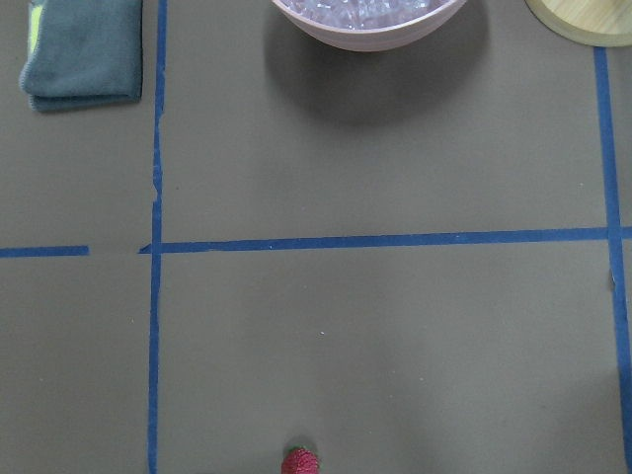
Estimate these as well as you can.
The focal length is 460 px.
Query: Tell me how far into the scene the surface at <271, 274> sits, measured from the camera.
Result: About 16.3 inches
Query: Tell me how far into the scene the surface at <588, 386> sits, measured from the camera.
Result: About 14.2 inches
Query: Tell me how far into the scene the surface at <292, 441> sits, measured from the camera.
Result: About 15.6 inches
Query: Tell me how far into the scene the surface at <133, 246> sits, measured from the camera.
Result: About 17.3 inches
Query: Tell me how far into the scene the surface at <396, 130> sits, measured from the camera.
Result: About 16.0 inches
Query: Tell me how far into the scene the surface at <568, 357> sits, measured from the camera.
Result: About 14.4 inches
